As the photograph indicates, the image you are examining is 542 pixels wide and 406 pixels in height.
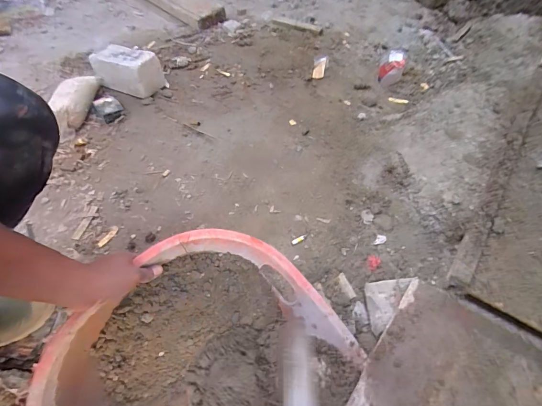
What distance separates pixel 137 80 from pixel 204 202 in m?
0.482

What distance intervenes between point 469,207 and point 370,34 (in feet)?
3.305

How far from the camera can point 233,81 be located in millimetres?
1079

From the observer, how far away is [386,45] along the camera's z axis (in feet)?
4.037

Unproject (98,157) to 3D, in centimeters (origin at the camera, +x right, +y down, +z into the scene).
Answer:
(-46.0, -12.2, 86.3)

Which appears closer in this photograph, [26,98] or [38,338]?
[26,98]

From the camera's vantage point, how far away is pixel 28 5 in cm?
133.4

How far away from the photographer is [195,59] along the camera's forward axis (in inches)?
45.27

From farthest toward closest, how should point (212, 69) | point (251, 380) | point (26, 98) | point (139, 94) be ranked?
point (212, 69), point (139, 94), point (251, 380), point (26, 98)

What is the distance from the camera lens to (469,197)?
0.684 m

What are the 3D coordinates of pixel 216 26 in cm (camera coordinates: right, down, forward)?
(-21.1, -69.2, 126.4)

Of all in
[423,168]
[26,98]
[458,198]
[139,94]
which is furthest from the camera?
[139,94]

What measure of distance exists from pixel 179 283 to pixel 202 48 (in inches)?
37.98

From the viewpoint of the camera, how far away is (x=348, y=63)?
1.181 meters

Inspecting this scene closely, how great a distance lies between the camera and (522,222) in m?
0.603

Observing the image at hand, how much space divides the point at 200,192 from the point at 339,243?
1.165ft

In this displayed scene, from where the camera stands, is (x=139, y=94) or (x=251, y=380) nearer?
(x=251, y=380)

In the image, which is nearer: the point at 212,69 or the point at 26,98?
the point at 26,98

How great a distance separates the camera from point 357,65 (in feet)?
3.880

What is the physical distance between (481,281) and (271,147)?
0.572 meters

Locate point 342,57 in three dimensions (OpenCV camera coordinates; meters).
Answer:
(0.265, -0.538, 1.195)

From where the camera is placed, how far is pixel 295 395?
0.431 metres

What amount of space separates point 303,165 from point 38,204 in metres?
0.655
